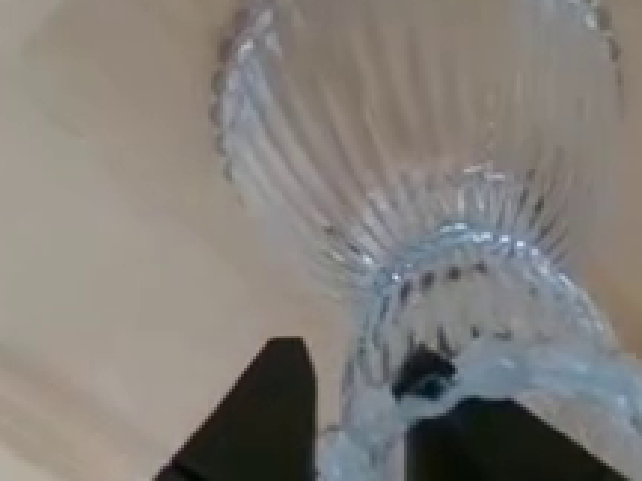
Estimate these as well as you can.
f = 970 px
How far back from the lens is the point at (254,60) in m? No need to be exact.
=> about 0.16 m
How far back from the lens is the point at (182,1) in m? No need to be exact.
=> about 0.15 m
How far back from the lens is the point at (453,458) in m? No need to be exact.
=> about 0.08 m
